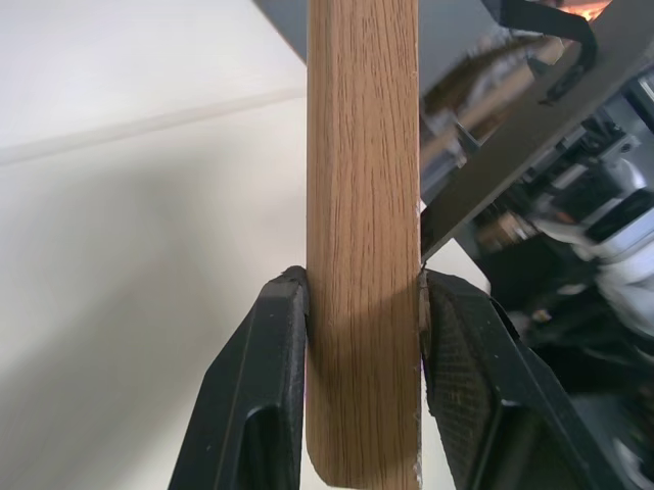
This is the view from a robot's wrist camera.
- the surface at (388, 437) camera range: 9cm
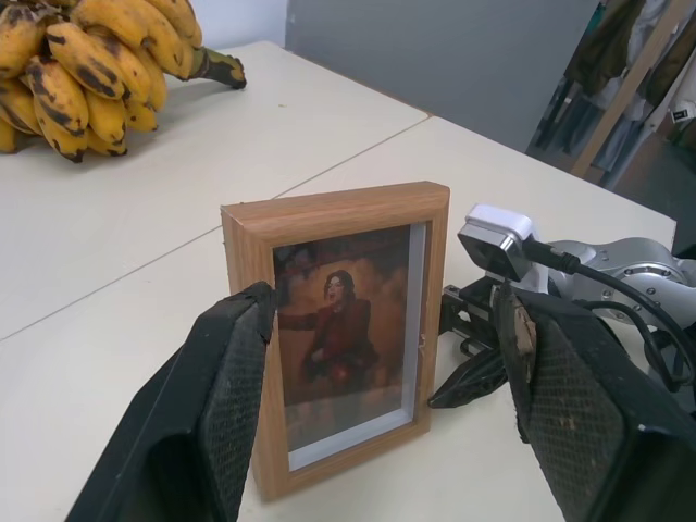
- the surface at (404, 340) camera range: 24cm
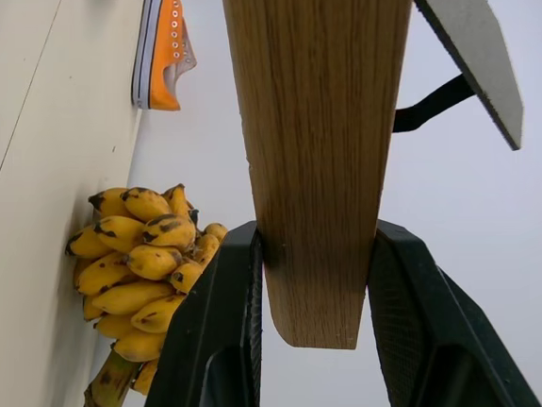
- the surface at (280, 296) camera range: 11cm
